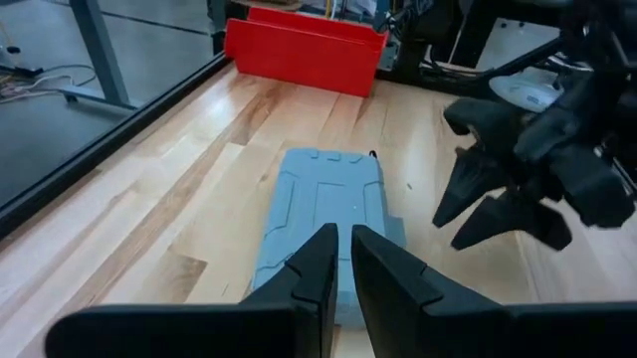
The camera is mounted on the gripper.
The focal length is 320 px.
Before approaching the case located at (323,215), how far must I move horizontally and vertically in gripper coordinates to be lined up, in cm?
left by 0.8 cm; down by 8.0 cm
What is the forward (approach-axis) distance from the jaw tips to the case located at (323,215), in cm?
18.4 cm
